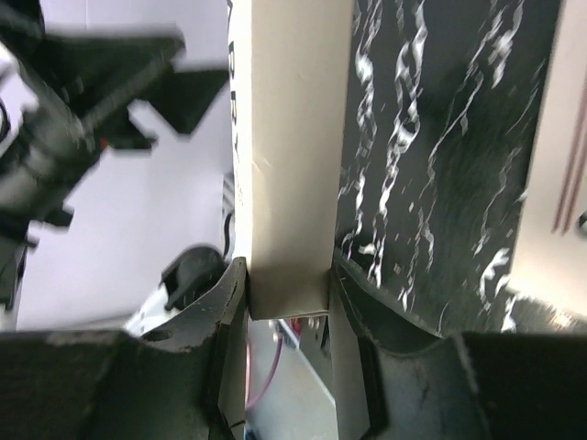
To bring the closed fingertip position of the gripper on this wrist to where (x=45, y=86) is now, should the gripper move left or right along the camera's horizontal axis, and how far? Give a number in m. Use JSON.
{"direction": "left", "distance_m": 0.146}

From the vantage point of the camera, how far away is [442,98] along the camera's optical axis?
240 mm

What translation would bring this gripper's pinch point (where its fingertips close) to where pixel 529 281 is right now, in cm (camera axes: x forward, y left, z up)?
(1.7, -11.0, -0.8)

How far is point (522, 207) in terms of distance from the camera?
0.200 metres

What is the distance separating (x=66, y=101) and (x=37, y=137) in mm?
71

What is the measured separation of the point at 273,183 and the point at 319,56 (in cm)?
3.9

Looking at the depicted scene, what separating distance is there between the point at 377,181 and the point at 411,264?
0.076m

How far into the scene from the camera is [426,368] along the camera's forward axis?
0.031m

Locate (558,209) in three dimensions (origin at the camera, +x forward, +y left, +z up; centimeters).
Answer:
(15.3, -11.2, 0.6)

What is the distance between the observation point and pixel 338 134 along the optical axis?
0.351 feet

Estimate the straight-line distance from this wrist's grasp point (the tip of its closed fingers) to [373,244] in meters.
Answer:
0.183

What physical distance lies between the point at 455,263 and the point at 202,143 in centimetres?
53.0

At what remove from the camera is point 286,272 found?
12.1 cm

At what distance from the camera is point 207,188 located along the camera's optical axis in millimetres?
701

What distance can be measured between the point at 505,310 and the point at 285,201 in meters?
0.174

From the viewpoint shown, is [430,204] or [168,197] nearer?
[430,204]

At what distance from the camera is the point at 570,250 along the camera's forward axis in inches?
5.90

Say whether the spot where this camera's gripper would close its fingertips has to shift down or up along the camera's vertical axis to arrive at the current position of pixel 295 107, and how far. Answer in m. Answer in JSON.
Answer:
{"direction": "up", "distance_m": 0.053}

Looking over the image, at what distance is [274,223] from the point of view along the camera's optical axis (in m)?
0.116

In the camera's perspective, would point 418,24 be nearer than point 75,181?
Yes

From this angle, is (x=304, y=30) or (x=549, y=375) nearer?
(x=549, y=375)

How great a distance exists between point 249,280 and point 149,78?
0.527ft

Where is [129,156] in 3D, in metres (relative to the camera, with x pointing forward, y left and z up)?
(0.614, 0.288, 0.116)

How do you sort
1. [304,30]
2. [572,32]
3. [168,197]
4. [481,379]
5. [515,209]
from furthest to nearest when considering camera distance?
[168,197]
[515,209]
[572,32]
[304,30]
[481,379]

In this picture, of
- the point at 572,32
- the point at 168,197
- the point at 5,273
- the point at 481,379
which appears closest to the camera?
the point at 481,379

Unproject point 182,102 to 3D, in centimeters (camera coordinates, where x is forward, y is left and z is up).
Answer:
(31.3, 10.0, 10.7)

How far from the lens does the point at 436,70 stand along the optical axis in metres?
0.243
